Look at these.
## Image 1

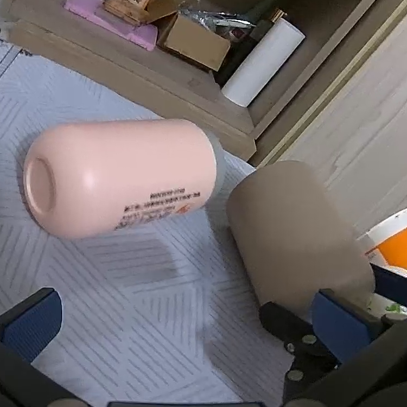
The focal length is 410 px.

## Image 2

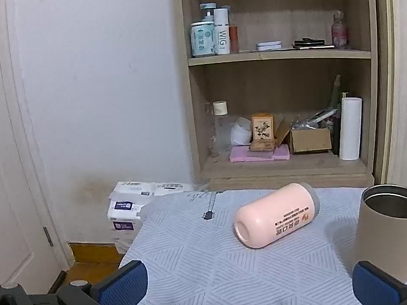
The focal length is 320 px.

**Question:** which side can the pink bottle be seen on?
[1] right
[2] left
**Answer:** 1

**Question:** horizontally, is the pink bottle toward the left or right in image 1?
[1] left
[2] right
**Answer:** 1

